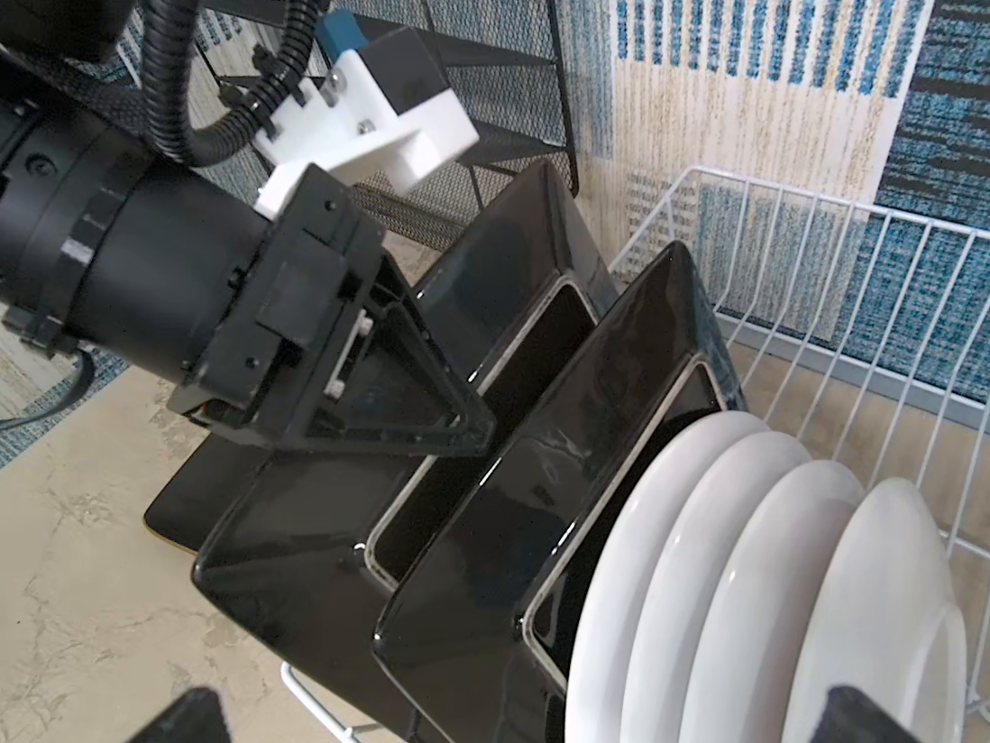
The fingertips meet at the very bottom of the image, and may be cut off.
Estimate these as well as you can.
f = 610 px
[request] Suppose you drive the end effector forward by 0.23 metres. Would you still come up short of the outer square plate near x=315, y=572?
[reply] Nope
[request] Sideways move to line up with the outer square plate near x=315, y=572, please. Round it. Reply in plain English.
[reply] Seen from the wrist camera, the outer square plate near x=315, y=572 is offset from the fingertips by 0.07 metres to the left.
